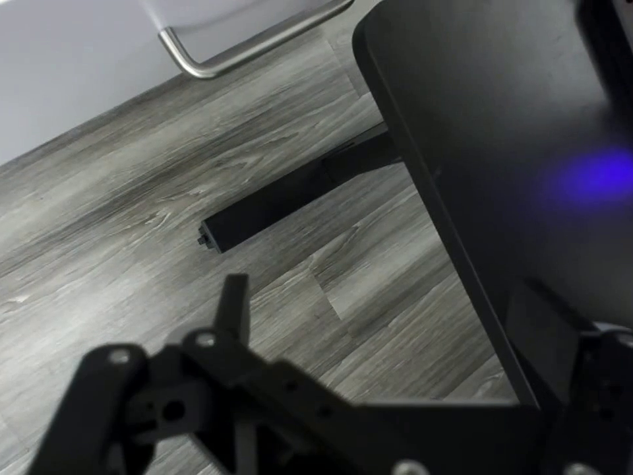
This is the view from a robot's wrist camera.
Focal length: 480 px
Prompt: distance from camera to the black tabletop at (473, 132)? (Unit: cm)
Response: The camera is 26.8 centimetres from the black tabletop at (473, 132).

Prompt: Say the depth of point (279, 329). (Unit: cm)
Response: I'd estimate 101.3 centimetres.

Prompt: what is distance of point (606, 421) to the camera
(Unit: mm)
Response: Around 85 millimetres.

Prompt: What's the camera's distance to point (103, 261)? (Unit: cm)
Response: It's roughly 88.3 centimetres from the lens.

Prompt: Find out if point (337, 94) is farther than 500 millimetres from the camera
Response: Yes

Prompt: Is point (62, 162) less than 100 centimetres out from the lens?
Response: Yes

